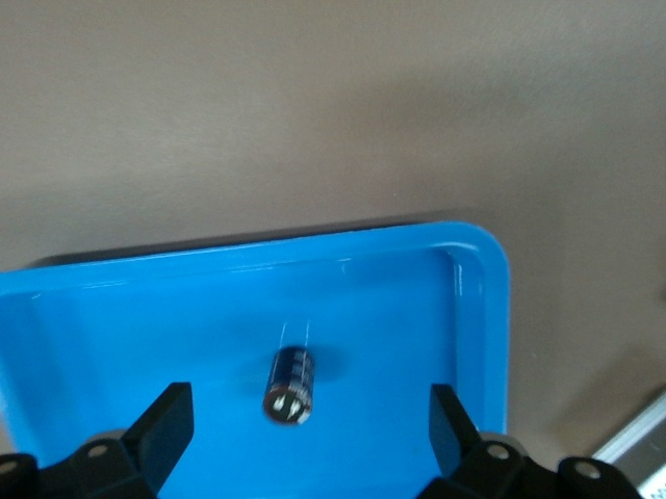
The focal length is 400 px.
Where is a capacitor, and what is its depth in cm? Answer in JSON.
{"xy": [287, 399], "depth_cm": 23.8}
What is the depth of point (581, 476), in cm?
9.3
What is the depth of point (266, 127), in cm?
24.1
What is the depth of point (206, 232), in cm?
25.9
